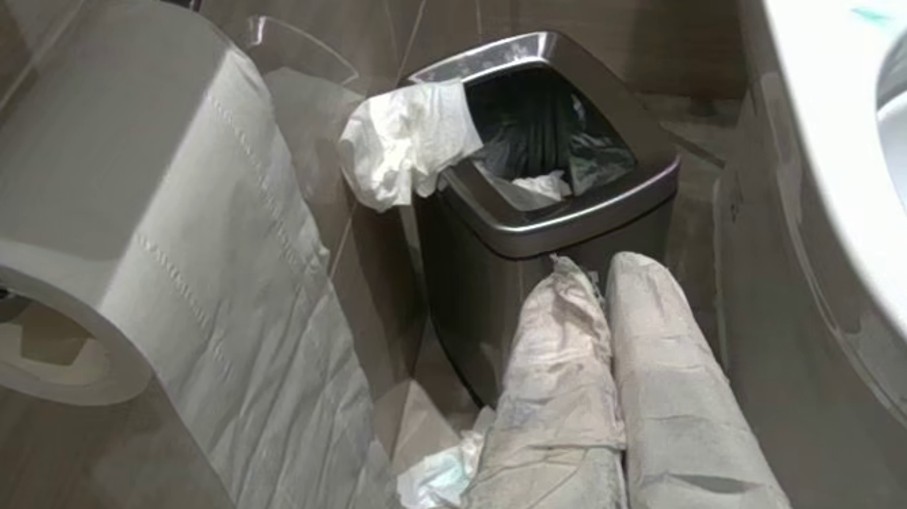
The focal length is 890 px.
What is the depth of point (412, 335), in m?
0.902
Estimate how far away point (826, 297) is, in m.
0.493
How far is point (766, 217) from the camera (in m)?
0.606
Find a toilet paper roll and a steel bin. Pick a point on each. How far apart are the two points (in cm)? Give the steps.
Toilet paper roll: pixel (94, 205), depth ≈ 21.8 cm
Steel bin: pixel (543, 219), depth ≈ 65.8 cm
Offset in the image plane ≈ 13.7 cm
Depth offset = 65.8 − 21.8 = 44.0 cm
Total distance = √(offset in the image plane² + depth offset²) = √(13.7² + 44.0²) = 46.1 cm
